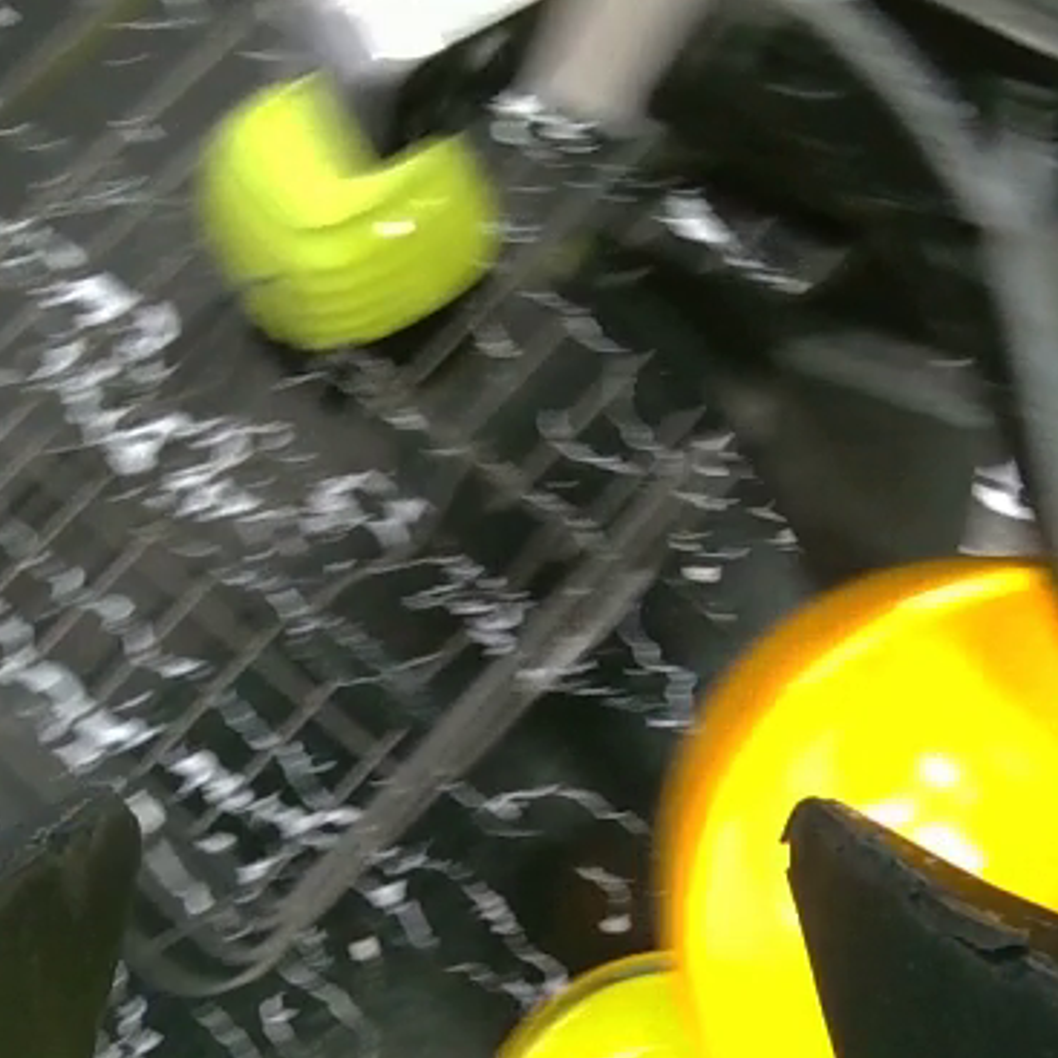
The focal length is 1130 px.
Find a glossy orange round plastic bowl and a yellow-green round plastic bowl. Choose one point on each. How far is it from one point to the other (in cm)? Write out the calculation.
Glossy orange round plastic bowl: pixel (926, 696), depth ≈ 20.8 cm
Yellow-green round plastic bowl: pixel (344, 243), depth ≈ 40.0 cm
Difference across the image ≈ 20.5 cm
Depth difference = 40.0 - 20.8 = 19.2 cm
Distance = √(difference across the image² + depth difference²) = √(20.5² + 19.2²) = 28.1 cm
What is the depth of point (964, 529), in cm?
24.1
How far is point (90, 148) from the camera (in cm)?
48.3
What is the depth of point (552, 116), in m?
0.480
